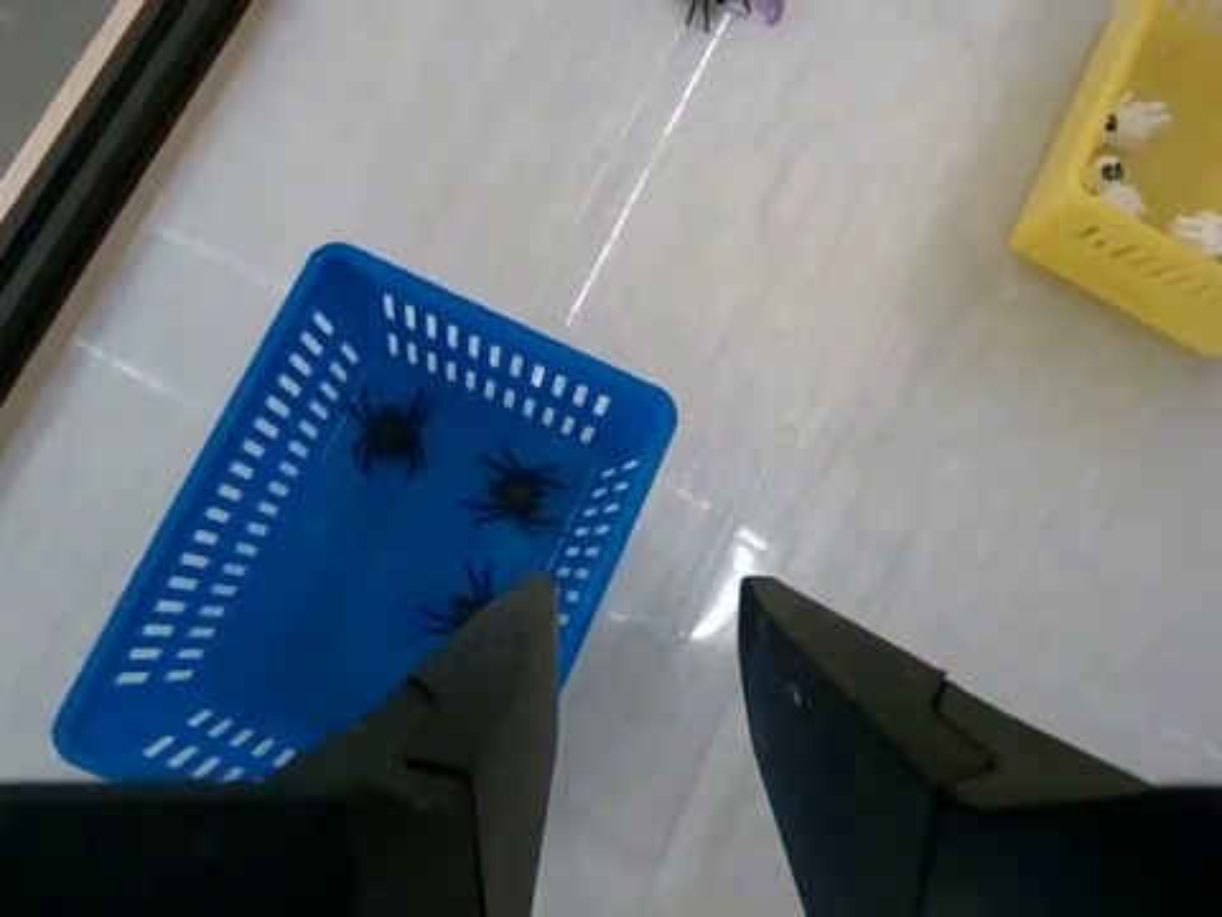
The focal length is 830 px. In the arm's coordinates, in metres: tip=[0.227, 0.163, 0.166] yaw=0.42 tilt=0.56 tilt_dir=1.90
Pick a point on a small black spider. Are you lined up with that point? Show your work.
Small black spider: pixel (393, 424)
Where the gripper would land: (594, 624)
Error right in the picture ≈ -0.064 m
Error up in the picture ≈ 0.068 m
Picture right, in the arm's axes = (cos(yaw), sin(yaw)) = (cos(0.42), sin(0.42)) = (0.913, 0.408)
Picture up, in the arm's axes = (-sin(yaw), cos(yaw)) = (-0.408, 0.913)
Move = error right · picture right + error up · picture up = -0.064 · (0.913, 0.408) + 0.068 · (-0.408, 0.913) = (-0.086, 0.036) m
Goal = tip + move = (0.227, 0.163) + (-0.086, 0.036) = (0.141, 0.199) m
Distance to move = √((-0.086)² + 0.036²) = 0.093 m
Lined up (within 0.02 m)? 0.093 ≥ 0.02, so no
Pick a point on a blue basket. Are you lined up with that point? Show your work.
Blue basket: pixel (268, 635)
Where the gripper would land: (594, 624)
Error right in the picture ≈ -0.102 m
Error up in the picture ≈ -0.002 m
Picture right, in the arm's axes = (cos(yaw), sin(yaw)) = (cos(0.42), sin(0.42)) = (0.913, 0.408)
Picture up, in the arm's axes = (-sin(yaw), cos(yaw)) = (-0.408, 0.913)
Move = error right · picture right + error up · picture up = -0.102 · (0.913, 0.408) + (-0.002) · (-0.408, 0.913) = (-0.092, -0.043) m
Goal = tip + move = (0.227, 0.163) + (-0.092, -0.043) = (0.135, 0.120) m
Distance to move = √((-0.092)² + (-0.043)²) = 0.102 m
Lined up (within 0.02 m)? 0.102 ≥ 0.02, so no
